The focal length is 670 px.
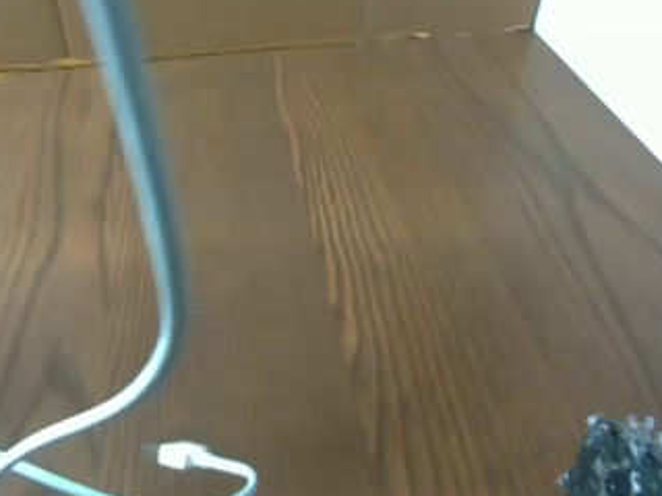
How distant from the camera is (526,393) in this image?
49.5 centimetres

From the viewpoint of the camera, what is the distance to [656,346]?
53.5 centimetres

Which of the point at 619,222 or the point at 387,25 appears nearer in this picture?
the point at 619,222

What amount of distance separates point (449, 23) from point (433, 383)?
561 millimetres

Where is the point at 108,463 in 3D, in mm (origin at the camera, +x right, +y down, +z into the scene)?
(-148, 144, 427)

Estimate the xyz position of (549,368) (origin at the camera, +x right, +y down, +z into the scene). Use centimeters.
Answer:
(15.3, 8.7, 51.4)

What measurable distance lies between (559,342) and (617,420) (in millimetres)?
70

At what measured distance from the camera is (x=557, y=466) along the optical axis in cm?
45.5

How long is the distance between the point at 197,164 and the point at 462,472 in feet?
1.30

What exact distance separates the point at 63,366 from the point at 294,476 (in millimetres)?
194

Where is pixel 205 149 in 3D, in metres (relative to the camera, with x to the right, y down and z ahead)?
(-0.134, -0.104, 0.702)

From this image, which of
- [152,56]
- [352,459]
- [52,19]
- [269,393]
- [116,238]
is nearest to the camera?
[352,459]

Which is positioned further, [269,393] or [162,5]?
[162,5]

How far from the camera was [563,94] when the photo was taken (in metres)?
0.81

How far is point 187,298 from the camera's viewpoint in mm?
520

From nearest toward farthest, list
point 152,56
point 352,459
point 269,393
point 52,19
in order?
1. point 352,459
2. point 269,393
3. point 52,19
4. point 152,56

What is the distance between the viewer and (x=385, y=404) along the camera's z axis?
479mm

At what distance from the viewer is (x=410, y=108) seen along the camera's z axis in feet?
2.54

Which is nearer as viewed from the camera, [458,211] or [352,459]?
[352,459]

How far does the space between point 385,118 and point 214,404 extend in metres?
0.41

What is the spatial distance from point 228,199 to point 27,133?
0.875 ft

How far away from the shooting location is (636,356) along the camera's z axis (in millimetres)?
527

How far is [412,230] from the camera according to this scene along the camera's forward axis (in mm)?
618
